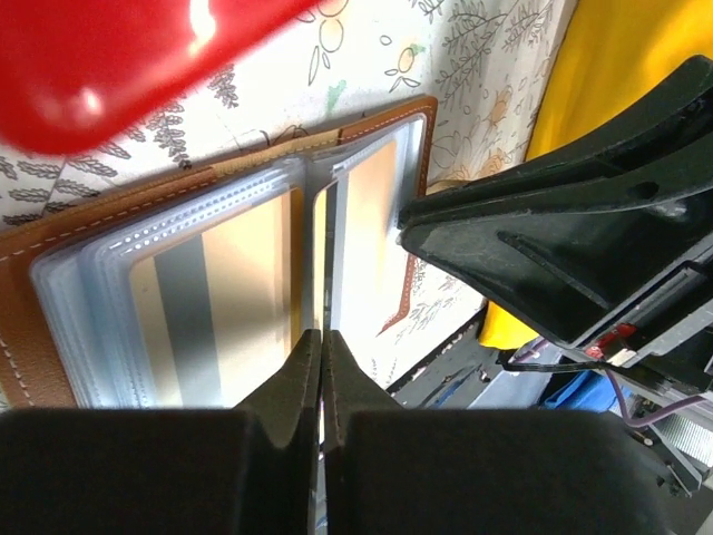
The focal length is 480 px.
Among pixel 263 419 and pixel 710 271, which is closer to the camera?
pixel 263 419

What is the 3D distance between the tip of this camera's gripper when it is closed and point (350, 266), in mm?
33

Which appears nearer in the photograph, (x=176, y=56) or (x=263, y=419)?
(x=263, y=419)

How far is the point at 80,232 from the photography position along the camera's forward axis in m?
0.096

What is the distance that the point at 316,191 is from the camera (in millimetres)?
140

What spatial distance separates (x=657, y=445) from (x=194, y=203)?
59.83 inches

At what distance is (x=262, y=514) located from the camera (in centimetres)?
4.1

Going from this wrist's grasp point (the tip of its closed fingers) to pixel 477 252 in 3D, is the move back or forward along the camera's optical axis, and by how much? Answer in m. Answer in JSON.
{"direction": "forward", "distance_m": 0.030}

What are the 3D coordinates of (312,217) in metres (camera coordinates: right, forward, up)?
(-0.013, 0.142, 0.015)

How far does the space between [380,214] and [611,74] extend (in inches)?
6.19

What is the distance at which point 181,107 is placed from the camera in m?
0.105

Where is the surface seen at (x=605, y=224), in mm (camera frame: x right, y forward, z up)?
(85, 168, 15)

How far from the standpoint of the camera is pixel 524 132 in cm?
27.3

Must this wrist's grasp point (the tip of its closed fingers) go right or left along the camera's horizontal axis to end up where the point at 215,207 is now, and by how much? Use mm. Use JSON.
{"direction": "left", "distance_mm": 24}

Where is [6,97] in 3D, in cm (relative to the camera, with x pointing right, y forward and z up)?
(-6.0, 7.9, 2.9)

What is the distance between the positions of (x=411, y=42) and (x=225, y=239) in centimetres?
9.4

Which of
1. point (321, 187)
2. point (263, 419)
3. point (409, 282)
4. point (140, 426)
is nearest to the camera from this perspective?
point (140, 426)

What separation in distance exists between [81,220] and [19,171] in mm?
15

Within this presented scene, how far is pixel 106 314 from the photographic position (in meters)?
0.102

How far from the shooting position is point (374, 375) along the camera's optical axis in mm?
255

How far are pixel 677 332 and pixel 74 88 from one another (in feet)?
0.658

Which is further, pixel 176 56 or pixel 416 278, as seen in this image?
pixel 416 278

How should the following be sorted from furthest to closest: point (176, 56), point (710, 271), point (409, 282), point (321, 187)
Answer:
point (409, 282)
point (710, 271)
point (321, 187)
point (176, 56)

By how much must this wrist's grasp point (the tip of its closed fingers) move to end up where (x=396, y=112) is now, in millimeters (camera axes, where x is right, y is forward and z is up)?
(24, 18, 74)

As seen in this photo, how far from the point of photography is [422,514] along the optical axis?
0.097 ft

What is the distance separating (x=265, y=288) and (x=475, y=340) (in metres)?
0.267

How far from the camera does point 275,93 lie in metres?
0.124
